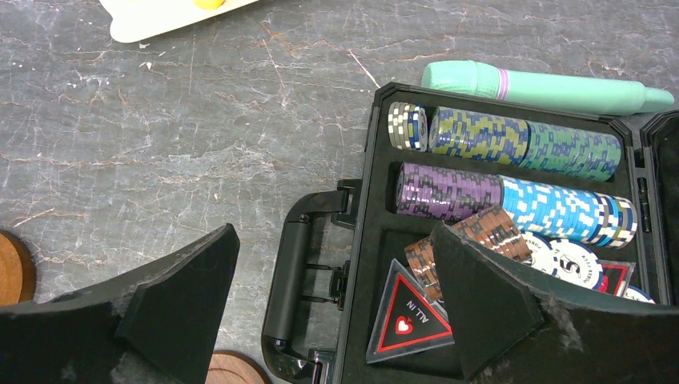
- What distance is the surface at (41, 134) from the camera at? Use metres. Number only.
= 0.319
- Guess how far the surface at (373, 229) is from the lens. Use metres. Number only.
= 0.247
- Estimate the distance that separates the surface at (19, 202) and the surface at (439, 42). Use metres. Number only.
= 0.422
- Given 0.2 m, is the surface at (80, 262) nearer the camera than that? Reply YES or NO.
= NO
